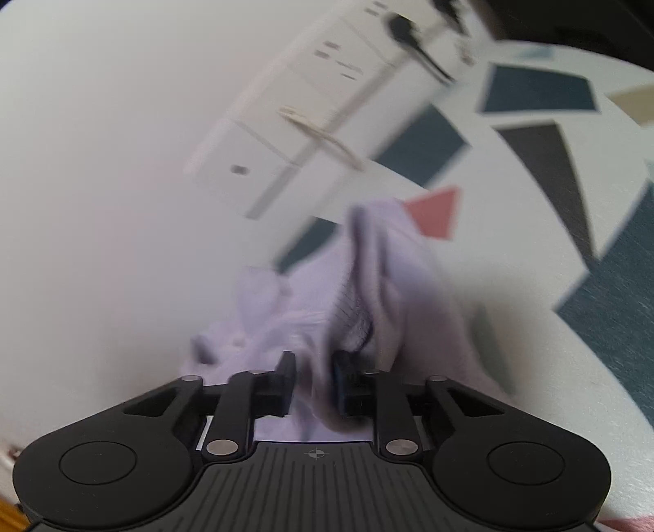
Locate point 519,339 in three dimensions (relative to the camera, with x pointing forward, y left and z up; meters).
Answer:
(0.136, -0.110, -0.029)

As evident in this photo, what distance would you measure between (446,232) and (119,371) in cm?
53.3

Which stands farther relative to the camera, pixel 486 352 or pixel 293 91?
pixel 293 91

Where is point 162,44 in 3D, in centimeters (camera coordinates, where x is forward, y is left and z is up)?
(21.4, 15.8, 24.9)

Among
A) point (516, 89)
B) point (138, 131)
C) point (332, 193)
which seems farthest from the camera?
point (332, 193)

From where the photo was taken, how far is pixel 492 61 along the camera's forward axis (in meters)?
0.25

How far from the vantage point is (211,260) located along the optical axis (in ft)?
1.23

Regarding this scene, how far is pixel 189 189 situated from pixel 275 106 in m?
0.13

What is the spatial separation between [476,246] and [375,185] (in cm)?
15.0

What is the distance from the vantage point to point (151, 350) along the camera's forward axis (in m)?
0.43

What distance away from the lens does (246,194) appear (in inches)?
13.25

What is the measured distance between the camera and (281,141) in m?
0.31

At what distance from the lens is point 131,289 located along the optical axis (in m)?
0.37

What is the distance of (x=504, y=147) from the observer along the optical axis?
0.641 feet

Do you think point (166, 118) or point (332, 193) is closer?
point (166, 118)

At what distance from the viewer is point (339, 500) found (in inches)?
1.69

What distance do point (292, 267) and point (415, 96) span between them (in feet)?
0.85

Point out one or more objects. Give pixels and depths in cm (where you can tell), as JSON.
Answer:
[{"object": "white wall", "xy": [102, 184], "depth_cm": 28.0}, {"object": "lilac garment", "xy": [368, 286]}]
